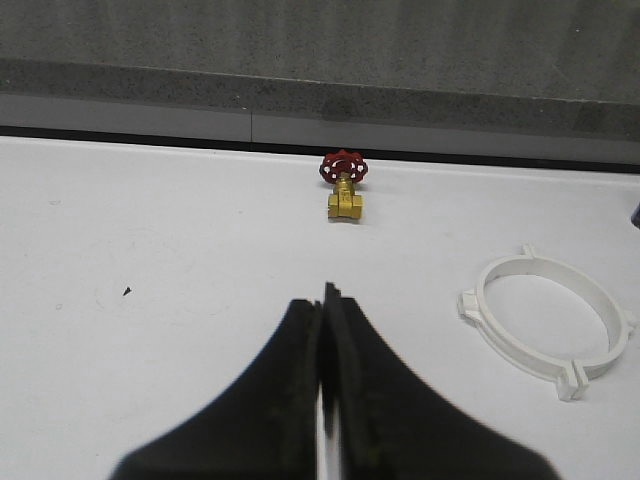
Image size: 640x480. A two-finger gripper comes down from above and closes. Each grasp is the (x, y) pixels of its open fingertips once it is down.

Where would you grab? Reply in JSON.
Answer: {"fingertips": [[312, 195], [376, 204]]}

